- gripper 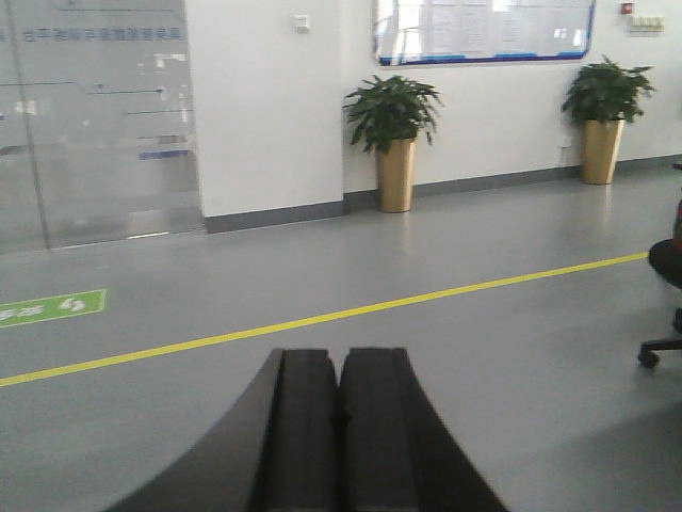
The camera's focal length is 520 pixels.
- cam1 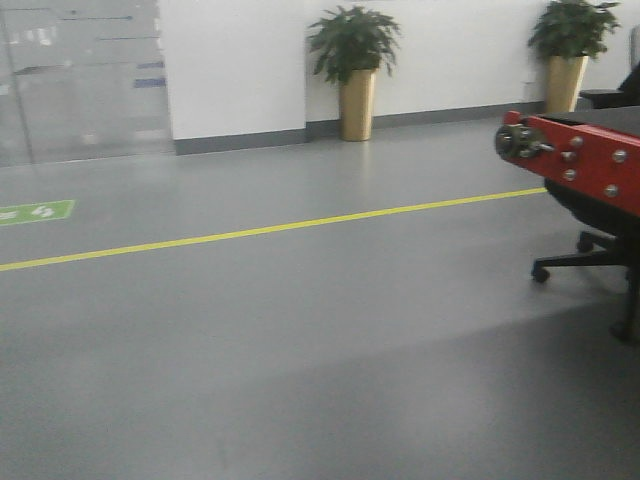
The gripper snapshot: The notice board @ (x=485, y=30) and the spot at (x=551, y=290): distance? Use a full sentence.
distance from the notice board @ (x=485, y=30) to the spot at (x=551, y=290) is roughly 2.27 m
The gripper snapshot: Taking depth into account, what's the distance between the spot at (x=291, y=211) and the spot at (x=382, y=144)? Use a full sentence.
The direct distance between the spot at (x=291, y=211) and the spot at (x=382, y=144) works out to 0.85 m.
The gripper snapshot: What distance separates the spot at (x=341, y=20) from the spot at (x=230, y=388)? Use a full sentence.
The distance from the spot at (x=341, y=20) to the spot at (x=230, y=388) is 2.84 m.
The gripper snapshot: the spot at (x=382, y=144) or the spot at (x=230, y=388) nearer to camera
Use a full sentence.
Of the two, the spot at (x=382, y=144) and the spot at (x=230, y=388), the one nearest the camera is the spot at (x=230, y=388).
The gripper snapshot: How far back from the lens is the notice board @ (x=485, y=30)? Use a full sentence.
Looking through the camera, the notice board @ (x=485, y=30) is about 3.93 m away.
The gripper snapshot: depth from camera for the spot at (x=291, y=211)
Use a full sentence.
The range from the camera to the spot at (x=291, y=211) is 3.96 m.
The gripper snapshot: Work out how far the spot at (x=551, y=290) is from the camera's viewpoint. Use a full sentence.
The distance from the camera to the spot at (x=551, y=290) comes out to 2.53 m.
